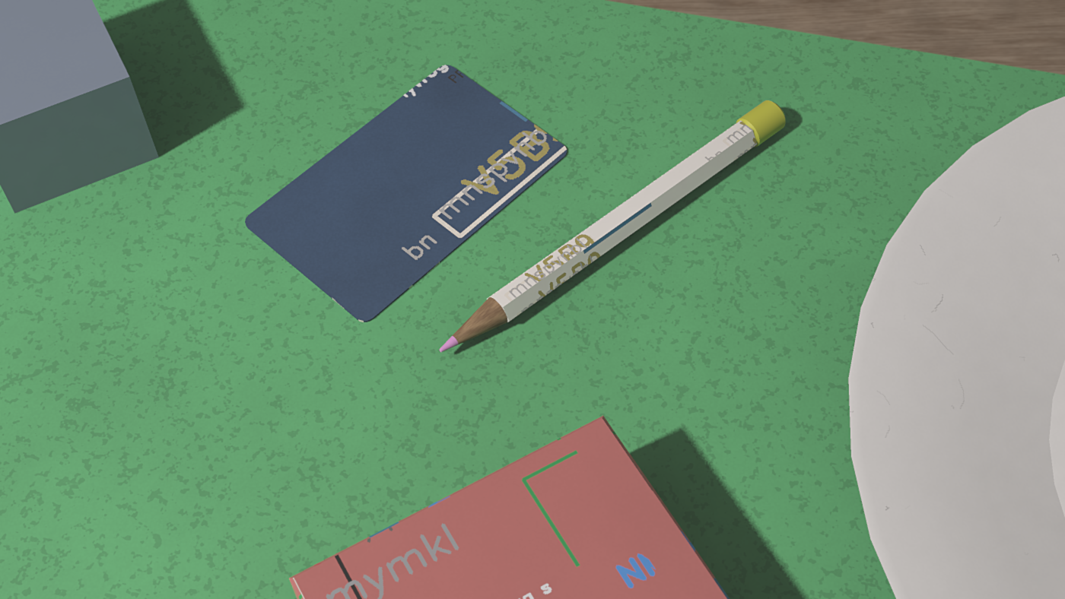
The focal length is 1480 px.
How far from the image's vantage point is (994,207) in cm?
41.6

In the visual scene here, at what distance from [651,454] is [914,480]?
6.8 cm

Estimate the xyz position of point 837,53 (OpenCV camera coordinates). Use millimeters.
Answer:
(97, -78, 471)

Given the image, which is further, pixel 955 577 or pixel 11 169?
pixel 11 169

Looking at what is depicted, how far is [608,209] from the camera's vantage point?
43.9 centimetres

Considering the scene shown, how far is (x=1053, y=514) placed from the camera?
0.38m

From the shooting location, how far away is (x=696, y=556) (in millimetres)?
346

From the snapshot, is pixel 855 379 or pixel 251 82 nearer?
pixel 855 379

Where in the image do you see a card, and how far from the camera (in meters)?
[405,191], 0.443 meters

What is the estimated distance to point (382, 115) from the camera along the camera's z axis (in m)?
0.46

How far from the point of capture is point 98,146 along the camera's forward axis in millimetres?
438

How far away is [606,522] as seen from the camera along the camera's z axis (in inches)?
13.84

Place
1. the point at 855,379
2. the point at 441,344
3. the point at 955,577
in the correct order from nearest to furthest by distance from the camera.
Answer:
the point at 955,577 → the point at 855,379 → the point at 441,344

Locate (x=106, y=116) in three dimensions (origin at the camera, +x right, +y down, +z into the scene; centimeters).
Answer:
(-12.4, -5.3, 43.1)

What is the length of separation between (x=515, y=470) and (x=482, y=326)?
0.06 m

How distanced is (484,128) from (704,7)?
52.46 inches

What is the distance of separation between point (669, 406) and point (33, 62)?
20.8 centimetres

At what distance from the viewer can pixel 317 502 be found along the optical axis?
1.270 feet
